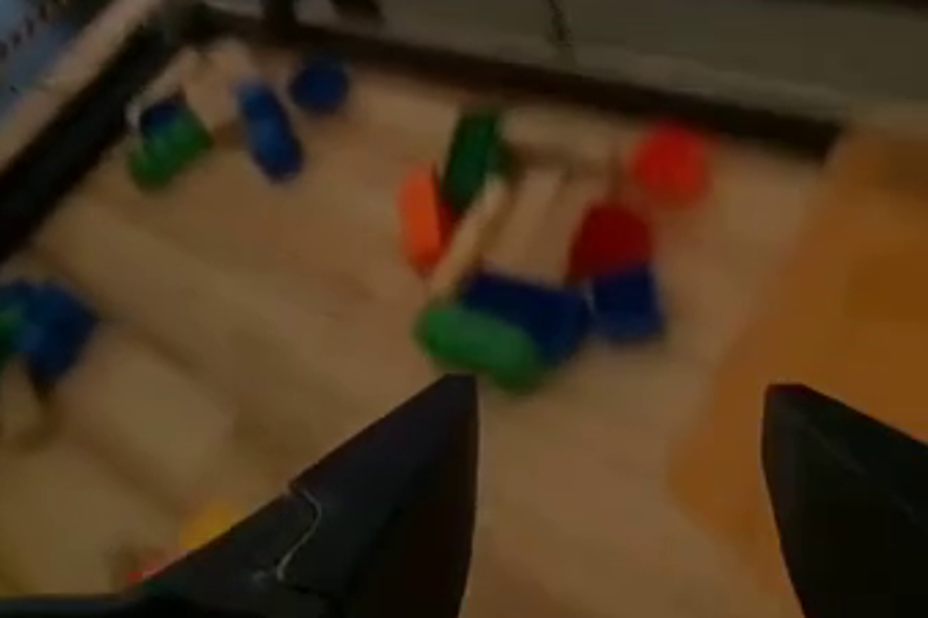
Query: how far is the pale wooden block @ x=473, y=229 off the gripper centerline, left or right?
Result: 0.051 m left
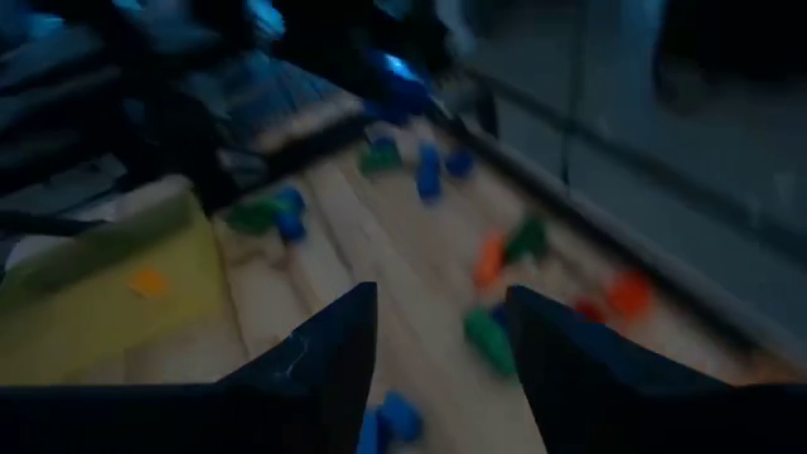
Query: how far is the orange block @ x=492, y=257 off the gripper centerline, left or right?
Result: 0.078 m right
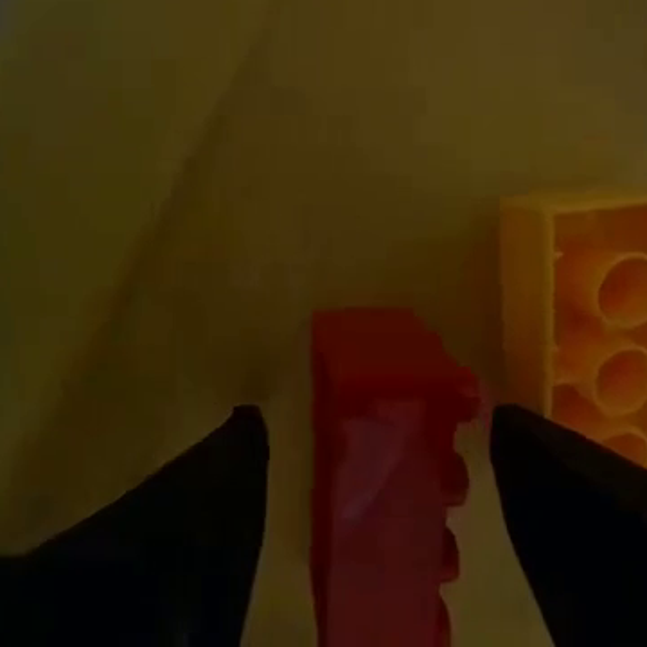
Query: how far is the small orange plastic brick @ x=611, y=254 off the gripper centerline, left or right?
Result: 0.035 m right
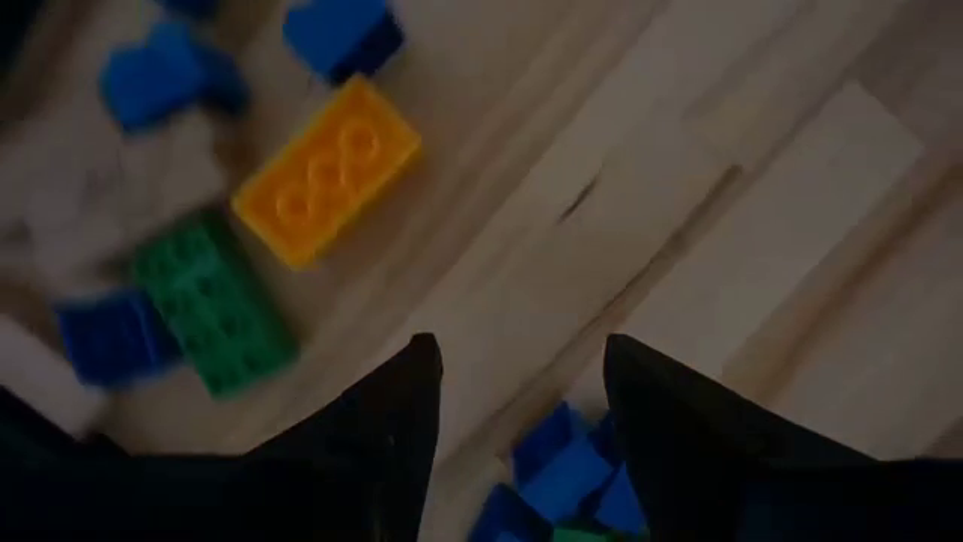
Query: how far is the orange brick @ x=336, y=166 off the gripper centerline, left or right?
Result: 0.062 m left
